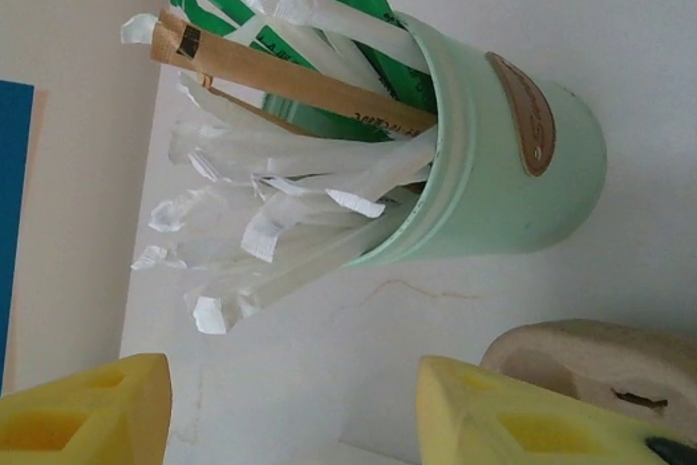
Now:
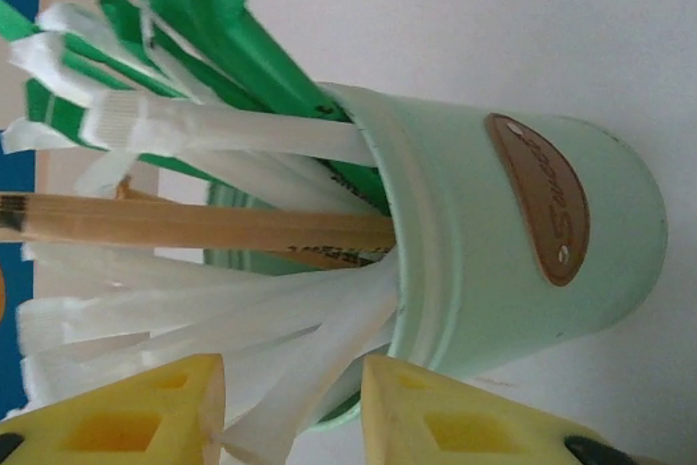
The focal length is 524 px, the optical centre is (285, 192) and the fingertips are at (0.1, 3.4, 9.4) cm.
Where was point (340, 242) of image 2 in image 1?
[388, 118]
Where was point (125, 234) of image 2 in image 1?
[256, 76]
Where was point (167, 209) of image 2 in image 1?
[283, 64]
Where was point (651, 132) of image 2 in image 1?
[598, 89]
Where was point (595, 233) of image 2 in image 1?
[559, 144]
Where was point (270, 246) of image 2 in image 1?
[342, 110]
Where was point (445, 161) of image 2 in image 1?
[466, 68]
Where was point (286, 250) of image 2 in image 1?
[352, 115]
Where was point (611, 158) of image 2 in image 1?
[570, 104]
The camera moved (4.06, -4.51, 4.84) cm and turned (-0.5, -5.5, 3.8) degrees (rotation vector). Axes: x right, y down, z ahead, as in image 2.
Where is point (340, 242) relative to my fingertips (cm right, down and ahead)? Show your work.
Same point in image 1: (388, 118)
Lens distortion: small
Corrected for the turn = (388, 118) rotated by (0.5, 5.5, -3.8) degrees = (436, 103)
Parallax in y = 103 - 242 = -139 px
Pixels from centre = 103 - 192 = -89 px
Depth = (focal length * move down - pixels from centre * move ahead) / parallax = (524 * (-4.51) - (-89) * 4.84) / (-139) = (-2363.24 - (-430.76)) / (-139) = -1932.48 / (-139) = 13.9 cm
Right of the camera = (x - centre x) * depth / focal length = (340 - 285) * 13.9 / 524 = 1.5 cm
Down from the camera = (y - centre y) * depth / focal length = (242 - 192) * 13.9 / 524 = 1.3 cm
From the fingertips = (right, down, depth) - fingertips = (1.5, 1.3, 13.9) - (0.1, 3.4, 9.4) = (1.4, -2.1, 4.5) cm
Between the fingers? no
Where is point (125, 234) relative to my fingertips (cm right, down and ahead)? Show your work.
Same point in image 1: (256, 76)
Lens distortion: small
Corrected for the turn = (256, 76) rotated by (0.5, 5.5, -3.8) degrees = (299, 72)
Parallax in x = 299 - 125 = 174 px
Pixels from centre = 299 - 285 = 14 px
Depth = (focal length * move right - pixels from centre * move ahead) / parallax = (524 * 4.06 - 14 * 4.84) / 174 = (2127.44 - 67.76) / 174 = 2059.68 / 174 = 11.8 cm
Right of the camera = (x - centre x) * depth / focal length = (125 - 285) * 11.8 / 524 = -3.6 cm
Down from the camera = (y - centre y) * depth / focal length = (234 - 192) * 11.8 / 524 = 0.9 cm
From the fingertips = (right, down, depth) - fingertips = (-3.6, 0.9, 11.8) - (0.1, 3.4, 9.4) = (-3.7, -2.5, 2.4) cm
Between the fingers? no
